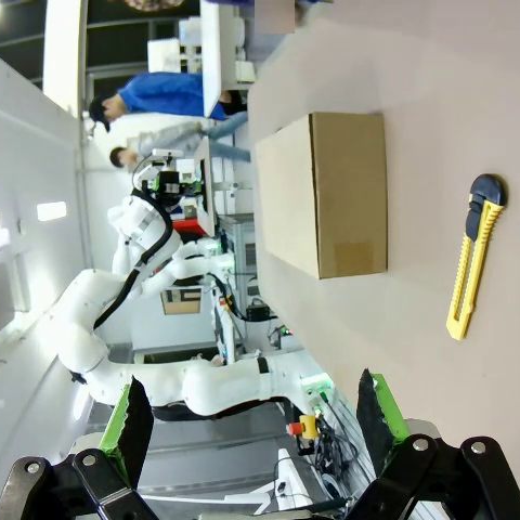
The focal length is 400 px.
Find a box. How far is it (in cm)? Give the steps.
Position in the image: (322, 167)
Edges: (318, 113), (325, 277)
Size in the image = sqrt((325 - 318)^2 + (277 - 113)^2) = 164 px
True size ≈ 18.4 cm
Distance = focal length * true size / size in the image = 400 * 18.4 / 164 = 44.9 cm
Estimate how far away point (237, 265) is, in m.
2.38
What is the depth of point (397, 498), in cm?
8.2
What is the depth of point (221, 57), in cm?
159.7
